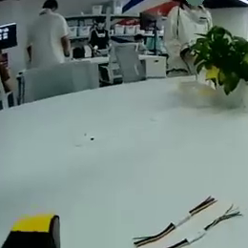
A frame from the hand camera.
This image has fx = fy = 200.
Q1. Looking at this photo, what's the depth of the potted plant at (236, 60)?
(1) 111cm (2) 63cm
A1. (2)

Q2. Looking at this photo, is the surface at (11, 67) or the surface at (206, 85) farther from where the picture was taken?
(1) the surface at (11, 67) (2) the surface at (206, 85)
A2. (1)

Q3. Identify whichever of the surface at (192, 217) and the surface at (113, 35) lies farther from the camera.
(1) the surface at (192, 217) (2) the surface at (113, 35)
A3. (2)

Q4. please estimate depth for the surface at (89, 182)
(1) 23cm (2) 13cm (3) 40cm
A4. (3)

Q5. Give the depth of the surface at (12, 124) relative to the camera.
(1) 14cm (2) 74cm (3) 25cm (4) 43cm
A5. (2)

